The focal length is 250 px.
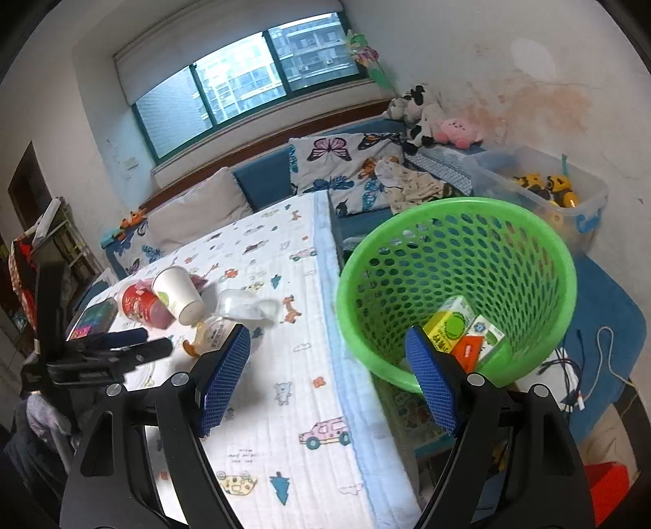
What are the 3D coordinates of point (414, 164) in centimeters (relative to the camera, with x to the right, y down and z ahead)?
(44.8, -50.7, 117.1)

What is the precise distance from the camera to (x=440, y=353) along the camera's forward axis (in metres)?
0.090

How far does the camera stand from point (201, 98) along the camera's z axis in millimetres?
1612

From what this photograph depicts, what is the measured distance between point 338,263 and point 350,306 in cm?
11.0

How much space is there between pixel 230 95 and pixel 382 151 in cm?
148.7

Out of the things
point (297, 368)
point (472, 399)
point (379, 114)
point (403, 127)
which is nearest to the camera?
point (472, 399)

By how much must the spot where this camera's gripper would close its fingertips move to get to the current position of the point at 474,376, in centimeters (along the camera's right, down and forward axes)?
(5.2, 0.4, -5.7)

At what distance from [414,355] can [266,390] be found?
189 millimetres

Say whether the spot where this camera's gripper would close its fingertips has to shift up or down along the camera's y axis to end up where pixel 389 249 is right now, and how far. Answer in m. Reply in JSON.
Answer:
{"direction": "up", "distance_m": 0.055}

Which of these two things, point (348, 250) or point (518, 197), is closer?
point (518, 197)

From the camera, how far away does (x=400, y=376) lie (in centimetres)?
17.9

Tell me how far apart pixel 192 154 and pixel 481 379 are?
2249 mm

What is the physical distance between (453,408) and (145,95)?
2.714 metres

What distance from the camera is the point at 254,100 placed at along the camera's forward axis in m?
1.733

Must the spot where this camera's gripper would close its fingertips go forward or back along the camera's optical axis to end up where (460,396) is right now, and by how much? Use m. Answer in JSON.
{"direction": "back", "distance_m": 0.062}

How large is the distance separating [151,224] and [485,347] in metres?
1.585

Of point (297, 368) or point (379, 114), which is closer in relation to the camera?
point (297, 368)

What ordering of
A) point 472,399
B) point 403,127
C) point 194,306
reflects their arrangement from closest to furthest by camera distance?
point 472,399, point 194,306, point 403,127

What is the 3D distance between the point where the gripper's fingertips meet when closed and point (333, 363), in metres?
0.126

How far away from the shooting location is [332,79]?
1.692m

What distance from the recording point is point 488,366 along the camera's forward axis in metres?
0.321

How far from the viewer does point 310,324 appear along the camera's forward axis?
0.947 feet

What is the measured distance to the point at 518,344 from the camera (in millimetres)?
284

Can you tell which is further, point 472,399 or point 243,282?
point 243,282

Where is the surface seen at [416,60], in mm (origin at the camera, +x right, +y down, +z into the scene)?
(487, -1115, 980)

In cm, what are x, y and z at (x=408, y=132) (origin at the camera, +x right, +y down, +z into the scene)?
(44.2, -71.0, 118.5)

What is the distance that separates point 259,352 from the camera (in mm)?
277
